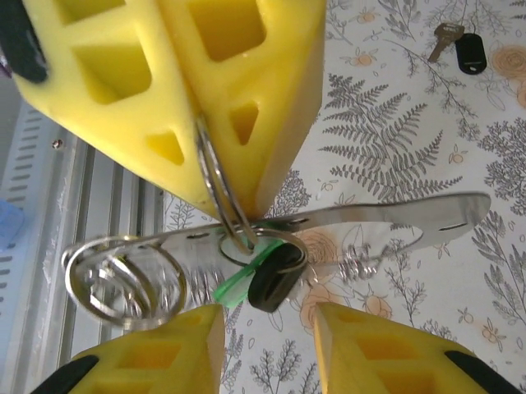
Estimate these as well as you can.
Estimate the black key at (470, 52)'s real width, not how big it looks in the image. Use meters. 0.024m
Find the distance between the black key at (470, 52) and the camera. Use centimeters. 28.8cm
